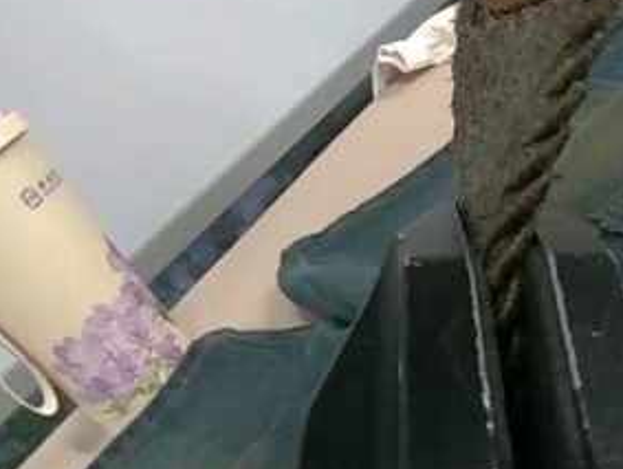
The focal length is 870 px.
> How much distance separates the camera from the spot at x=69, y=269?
46.3 centimeters
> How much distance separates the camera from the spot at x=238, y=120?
85.8 centimeters
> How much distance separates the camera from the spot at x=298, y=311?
46.0 centimeters
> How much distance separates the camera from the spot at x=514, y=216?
7.2 centimeters
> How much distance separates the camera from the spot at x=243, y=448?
37.1 centimeters
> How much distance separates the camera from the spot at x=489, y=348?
6.6 centimeters
